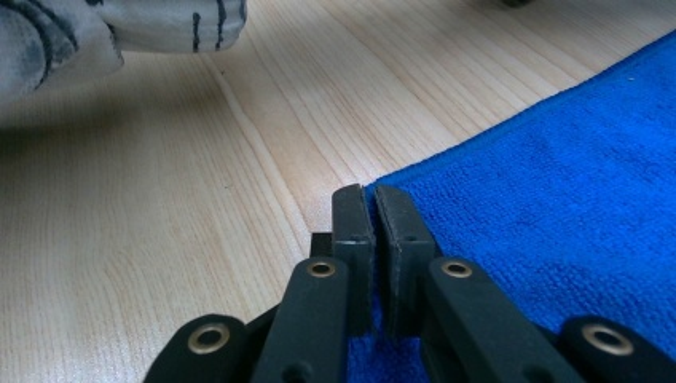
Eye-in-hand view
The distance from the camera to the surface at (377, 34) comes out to 173 millimetres.
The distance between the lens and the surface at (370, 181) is 129 millimetres.
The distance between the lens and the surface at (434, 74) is 156 millimetres.
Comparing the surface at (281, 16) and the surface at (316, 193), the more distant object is the surface at (281, 16).
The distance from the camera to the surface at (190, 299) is 110 millimetres.
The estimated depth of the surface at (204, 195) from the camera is 130 millimetres.
